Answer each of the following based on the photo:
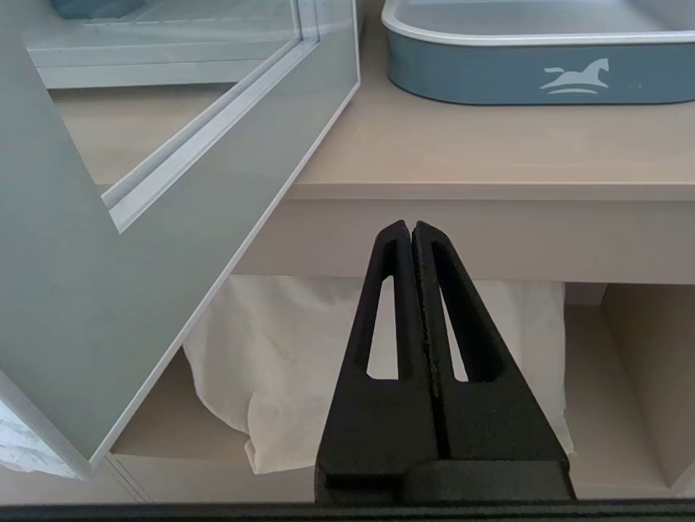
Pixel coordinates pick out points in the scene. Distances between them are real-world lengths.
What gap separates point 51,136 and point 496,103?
369 mm

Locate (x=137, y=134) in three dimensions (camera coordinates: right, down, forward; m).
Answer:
(-0.185, -0.112, 0.426)

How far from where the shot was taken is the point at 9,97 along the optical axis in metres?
0.131

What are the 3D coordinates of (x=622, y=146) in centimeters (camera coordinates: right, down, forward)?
(21.3, -8.9, 35.4)

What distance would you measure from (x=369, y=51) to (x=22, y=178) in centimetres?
47.6

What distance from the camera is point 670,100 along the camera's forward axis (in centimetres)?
39.9

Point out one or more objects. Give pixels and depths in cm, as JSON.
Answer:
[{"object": "open door", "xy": [16, 240], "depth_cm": 13.5}]

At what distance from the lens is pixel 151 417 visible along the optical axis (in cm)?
77.3

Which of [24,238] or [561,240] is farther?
[561,240]

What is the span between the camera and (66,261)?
0.151 metres

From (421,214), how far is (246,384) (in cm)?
45.0

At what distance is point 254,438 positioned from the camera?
0.695m

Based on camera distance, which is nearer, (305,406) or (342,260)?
(342,260)

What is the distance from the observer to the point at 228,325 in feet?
2.060

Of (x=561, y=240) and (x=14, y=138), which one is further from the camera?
(x=561, y=240)

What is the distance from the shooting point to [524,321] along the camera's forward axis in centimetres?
56.1

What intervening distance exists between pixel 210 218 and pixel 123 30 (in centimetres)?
37.9

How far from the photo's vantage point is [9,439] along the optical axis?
0.153 meters
